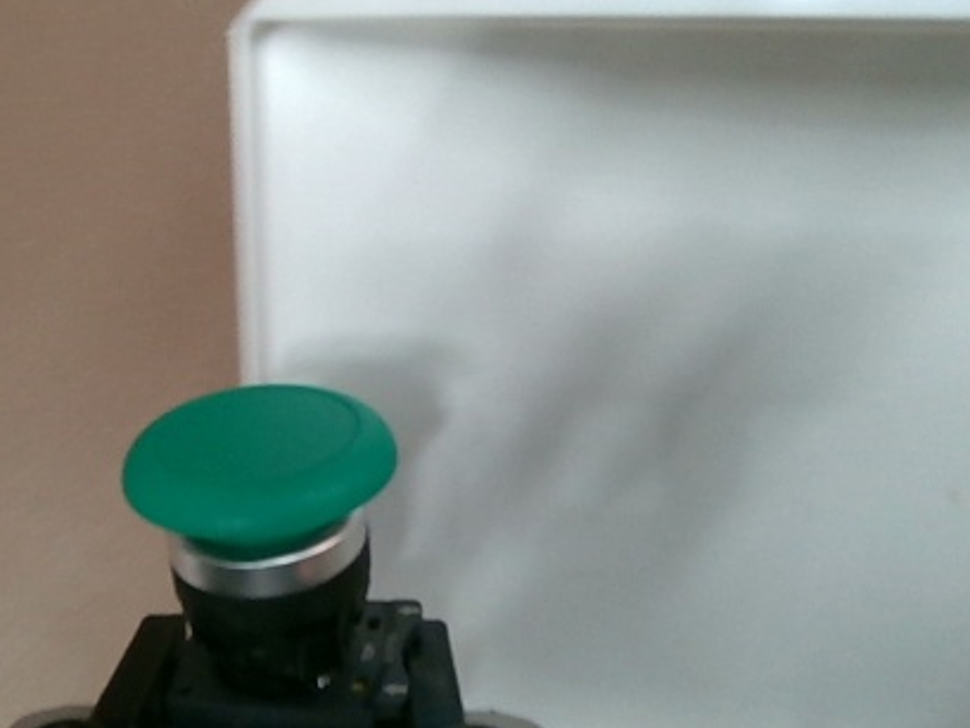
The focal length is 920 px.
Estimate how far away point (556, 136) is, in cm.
15.8
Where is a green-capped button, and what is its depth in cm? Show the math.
Position in the image: (250, 468)
Edge pixels: (124, 469), (392, 469)
Size in the image = 392 - 124 = 268 px
Actual size ≈ 3.7 cm
Distance = focal length × actual size / size in the image = 920 × 3.7 / 268 = 12.7 cm
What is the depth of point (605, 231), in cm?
16.4
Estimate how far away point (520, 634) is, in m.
0.198
